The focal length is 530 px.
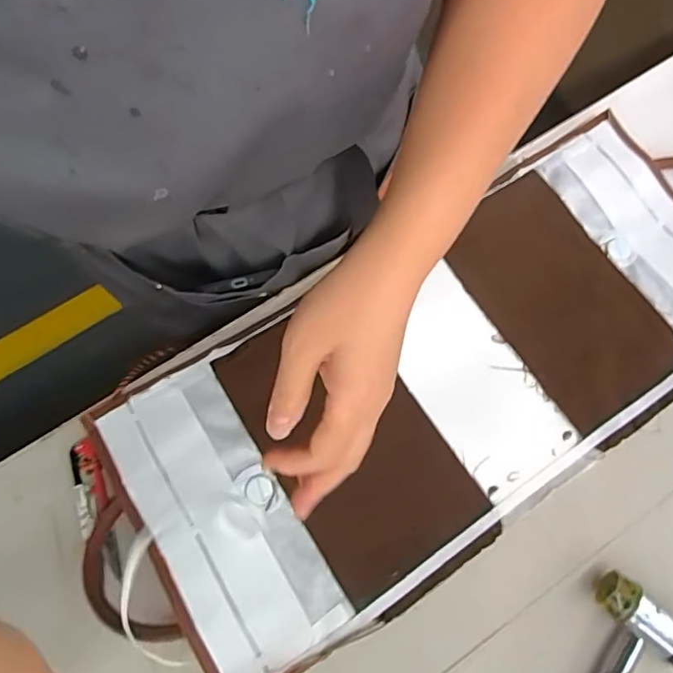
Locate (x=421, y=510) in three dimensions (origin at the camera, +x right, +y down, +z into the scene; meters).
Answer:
(0.063, 0.126, 0.388)

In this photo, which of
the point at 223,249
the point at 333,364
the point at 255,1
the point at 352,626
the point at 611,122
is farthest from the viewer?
the point at 611,122

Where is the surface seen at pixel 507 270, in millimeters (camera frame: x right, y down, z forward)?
(150, -58, 446)

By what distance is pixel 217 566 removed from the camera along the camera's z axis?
0.378 m

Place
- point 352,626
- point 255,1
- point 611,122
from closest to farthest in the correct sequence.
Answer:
point 255,1 → point 352,626 → point 611,122

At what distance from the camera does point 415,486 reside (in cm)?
39.4

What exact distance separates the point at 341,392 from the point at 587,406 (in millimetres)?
248

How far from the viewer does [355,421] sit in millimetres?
264

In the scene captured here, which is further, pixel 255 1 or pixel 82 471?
pixel 82 471

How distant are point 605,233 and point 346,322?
31.7cm

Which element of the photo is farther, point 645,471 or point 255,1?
point 645,471

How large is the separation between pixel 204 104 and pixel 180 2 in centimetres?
3.6

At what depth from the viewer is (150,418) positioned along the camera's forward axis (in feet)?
1.367

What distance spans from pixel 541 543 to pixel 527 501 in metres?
0.029

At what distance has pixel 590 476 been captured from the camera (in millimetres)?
389

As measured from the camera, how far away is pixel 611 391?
1.340ft

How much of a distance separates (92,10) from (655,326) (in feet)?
1.435

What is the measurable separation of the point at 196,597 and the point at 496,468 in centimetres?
22.7

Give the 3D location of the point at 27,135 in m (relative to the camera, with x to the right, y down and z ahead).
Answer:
(-0.105, -0.069, 0.190)

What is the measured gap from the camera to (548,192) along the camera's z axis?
0.460 metres

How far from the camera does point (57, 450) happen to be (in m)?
0.431

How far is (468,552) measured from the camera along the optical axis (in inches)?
14.84

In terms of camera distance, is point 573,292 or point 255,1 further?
point 573,292
